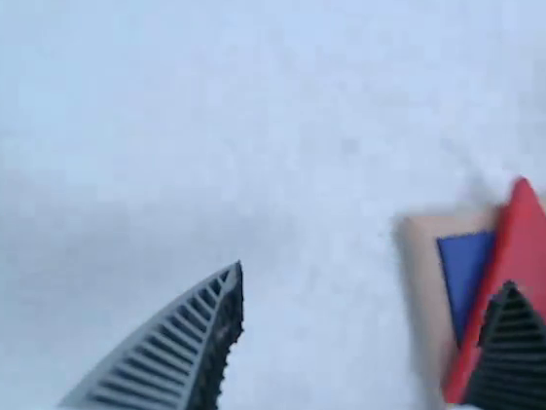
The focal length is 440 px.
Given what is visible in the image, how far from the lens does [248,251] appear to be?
0.19 metres

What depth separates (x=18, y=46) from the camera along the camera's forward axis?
20.5cm

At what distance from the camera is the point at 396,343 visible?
0.19m

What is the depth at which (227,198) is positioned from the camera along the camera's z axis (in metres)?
0.20

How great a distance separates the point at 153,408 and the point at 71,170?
0.15m

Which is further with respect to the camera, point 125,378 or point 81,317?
point 81,317

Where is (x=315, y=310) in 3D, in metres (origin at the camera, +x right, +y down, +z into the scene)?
(0.019, 0.046, 0.191)

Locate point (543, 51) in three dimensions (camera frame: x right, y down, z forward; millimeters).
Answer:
(125, -71, 205)

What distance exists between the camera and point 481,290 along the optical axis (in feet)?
0.61

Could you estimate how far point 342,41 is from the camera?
20.5 cm

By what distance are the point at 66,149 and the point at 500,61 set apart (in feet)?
0.67

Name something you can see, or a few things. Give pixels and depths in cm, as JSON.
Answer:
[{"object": "tray", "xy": [424, 258], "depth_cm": 19.1}, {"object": "red triangle", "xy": [531, 250], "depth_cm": 19.1}]

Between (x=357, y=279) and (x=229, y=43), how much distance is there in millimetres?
123

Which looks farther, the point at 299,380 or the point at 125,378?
the point at 299,380

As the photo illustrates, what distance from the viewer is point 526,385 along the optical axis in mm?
84

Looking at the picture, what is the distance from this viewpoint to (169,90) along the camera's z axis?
0.664 ft

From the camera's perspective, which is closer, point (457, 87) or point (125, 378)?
point (125, 378)

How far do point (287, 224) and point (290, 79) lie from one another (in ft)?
0.22
